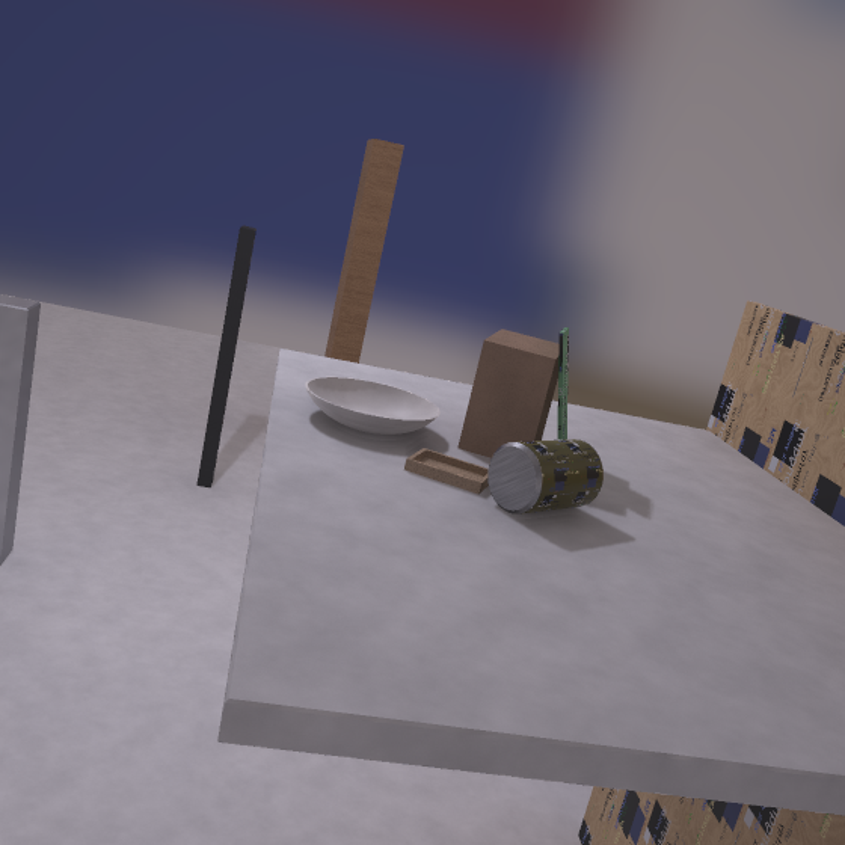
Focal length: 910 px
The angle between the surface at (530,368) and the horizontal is 90 deg.
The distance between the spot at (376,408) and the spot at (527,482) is 335 millimetres.
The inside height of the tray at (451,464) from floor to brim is 9 millimetres.
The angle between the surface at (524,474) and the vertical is 0 deg.
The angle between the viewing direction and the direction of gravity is 75 deg.
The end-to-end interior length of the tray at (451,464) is 79 millimetres.
